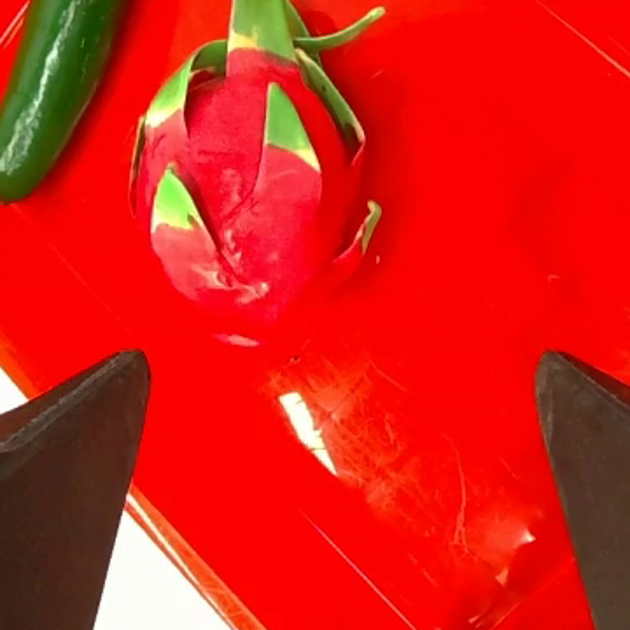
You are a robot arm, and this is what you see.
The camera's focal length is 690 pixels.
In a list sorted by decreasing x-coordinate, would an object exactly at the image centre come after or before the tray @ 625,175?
after

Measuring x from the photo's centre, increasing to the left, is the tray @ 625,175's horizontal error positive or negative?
negative

